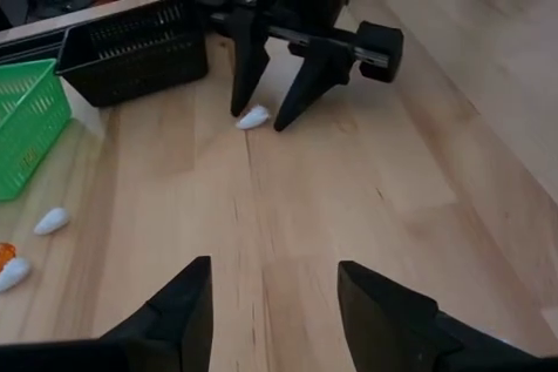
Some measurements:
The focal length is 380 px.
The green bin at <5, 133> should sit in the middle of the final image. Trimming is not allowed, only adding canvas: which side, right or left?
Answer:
left
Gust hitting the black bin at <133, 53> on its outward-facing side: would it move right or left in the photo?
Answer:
right
